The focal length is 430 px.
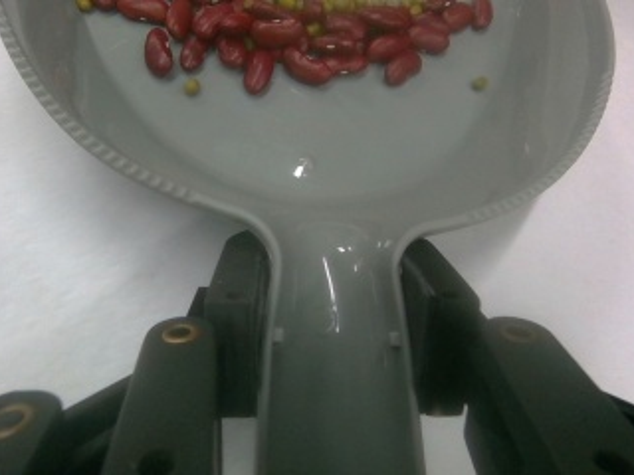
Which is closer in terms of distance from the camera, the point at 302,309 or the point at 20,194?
the point at 302,309

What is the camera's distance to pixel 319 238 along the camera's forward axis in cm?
9.5

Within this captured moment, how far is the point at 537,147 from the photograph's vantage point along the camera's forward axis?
0.397 feet

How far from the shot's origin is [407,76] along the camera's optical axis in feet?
0.503

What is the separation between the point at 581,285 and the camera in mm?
142

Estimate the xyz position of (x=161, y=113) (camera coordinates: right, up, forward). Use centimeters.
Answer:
(-4.5, 3.5, 12.0)

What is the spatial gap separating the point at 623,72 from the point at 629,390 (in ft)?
0.397

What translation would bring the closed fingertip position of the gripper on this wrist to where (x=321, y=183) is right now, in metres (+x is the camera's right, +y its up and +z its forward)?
(0.001, 0.023, 0.008)

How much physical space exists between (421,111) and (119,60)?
97 millimetres

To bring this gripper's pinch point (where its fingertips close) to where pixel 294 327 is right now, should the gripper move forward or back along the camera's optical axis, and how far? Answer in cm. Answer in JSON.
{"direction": "back", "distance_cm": 3.0}

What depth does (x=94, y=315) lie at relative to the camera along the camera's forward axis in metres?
0.108

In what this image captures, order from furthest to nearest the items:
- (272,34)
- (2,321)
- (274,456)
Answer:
(272,34), (2,321), (274,456)

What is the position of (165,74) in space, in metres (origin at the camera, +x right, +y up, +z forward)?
(-0.045, 0.049, 0.125)

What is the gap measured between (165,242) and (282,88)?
0.061m

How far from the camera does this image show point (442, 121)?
0.147 metres

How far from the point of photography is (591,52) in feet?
0.432

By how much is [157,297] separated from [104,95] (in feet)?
0.184

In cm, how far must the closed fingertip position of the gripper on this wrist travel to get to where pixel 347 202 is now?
1.8

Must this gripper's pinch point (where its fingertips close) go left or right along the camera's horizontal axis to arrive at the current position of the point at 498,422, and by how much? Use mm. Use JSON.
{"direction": "right", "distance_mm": 24}

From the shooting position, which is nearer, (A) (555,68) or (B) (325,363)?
(B) (325,363)

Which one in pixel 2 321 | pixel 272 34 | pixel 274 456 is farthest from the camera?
pixel 272 34

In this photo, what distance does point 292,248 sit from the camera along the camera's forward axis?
0.093 m

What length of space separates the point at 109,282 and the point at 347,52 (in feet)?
0.348

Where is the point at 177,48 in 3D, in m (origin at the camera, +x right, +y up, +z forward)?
(-0.044, 0.060, 0.133)

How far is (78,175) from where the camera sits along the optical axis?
11.8 cm

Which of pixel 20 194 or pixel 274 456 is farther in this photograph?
pixel 20 194

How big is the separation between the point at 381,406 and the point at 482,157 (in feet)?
0.270
